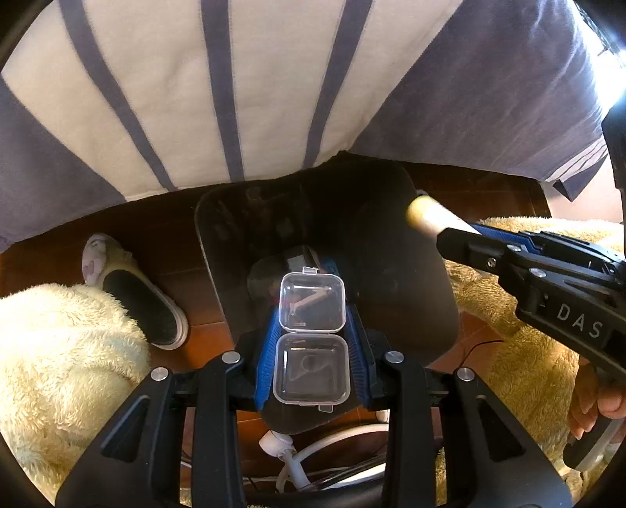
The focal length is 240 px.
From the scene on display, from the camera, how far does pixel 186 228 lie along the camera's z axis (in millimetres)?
358

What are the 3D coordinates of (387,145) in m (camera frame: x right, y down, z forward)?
(0.060, -0.088, 0.179)

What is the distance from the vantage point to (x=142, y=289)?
0.933ft

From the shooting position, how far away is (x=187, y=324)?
0.334 metres

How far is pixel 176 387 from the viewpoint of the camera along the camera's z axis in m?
0.061

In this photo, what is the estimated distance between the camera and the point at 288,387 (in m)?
0.100

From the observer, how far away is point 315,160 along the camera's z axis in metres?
0.168

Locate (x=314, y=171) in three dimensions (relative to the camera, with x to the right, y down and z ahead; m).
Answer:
(0.000, -0.067, 0.193)

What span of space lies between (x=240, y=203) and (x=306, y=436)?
401 mm

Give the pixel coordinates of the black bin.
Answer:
(352, 234)

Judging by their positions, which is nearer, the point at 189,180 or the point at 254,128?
the point at 254,128

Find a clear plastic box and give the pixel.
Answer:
[312,337]

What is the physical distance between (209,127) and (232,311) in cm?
11.6

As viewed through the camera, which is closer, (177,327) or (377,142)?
(377,142)

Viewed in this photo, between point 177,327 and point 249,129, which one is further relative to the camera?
point 177,327

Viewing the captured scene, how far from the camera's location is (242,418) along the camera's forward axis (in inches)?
12.92

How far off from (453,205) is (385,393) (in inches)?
21.27

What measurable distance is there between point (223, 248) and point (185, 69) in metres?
0.120

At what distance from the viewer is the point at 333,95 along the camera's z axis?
0.107 metres
